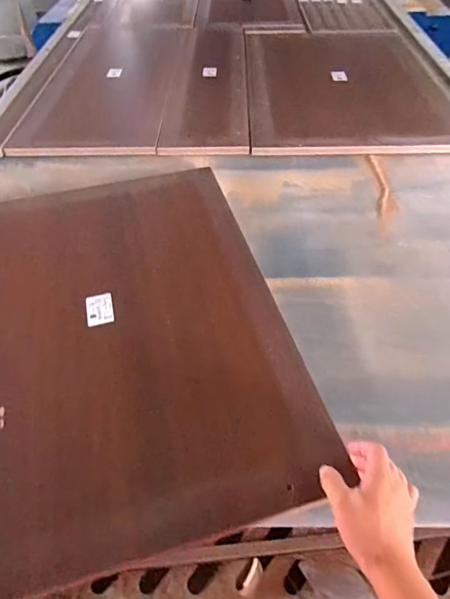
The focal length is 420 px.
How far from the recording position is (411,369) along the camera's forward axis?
62.3cm

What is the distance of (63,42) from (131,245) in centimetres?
120.7

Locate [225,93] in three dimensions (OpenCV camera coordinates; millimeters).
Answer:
(1, -605, 1232)

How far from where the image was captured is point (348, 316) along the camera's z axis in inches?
27.04

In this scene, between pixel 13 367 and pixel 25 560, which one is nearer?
pixel 25 560

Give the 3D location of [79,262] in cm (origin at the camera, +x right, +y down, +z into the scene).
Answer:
(-26.3, -6.7, 76.9)

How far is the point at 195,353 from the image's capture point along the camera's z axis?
0.640m

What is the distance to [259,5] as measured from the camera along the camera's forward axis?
6.030 feet

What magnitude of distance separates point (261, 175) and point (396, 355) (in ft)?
1.750

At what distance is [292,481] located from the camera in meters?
0.509

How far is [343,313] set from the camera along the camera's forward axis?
0.689 meters

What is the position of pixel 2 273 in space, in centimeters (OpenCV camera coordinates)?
(-39.8, -4.7, 76.1)

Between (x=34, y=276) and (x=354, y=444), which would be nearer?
(x=354, y=444)

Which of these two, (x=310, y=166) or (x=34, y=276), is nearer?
(x=34, y=276)

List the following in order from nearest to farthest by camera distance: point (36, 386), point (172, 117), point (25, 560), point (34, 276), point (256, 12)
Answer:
point (25, 560) → point (36, 386) → point (34, 276) → point (172, 117) → point (256, 12)

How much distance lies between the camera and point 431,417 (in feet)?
1.887

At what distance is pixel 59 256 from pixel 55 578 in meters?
0.510

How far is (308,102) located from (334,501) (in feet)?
3.496

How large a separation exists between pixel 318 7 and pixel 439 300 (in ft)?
5.453

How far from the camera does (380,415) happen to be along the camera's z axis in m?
0.583

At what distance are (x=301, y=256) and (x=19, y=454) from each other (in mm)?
545

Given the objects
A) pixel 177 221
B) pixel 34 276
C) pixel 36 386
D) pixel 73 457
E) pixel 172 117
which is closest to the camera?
pixel 73 457

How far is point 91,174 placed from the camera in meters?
0.983
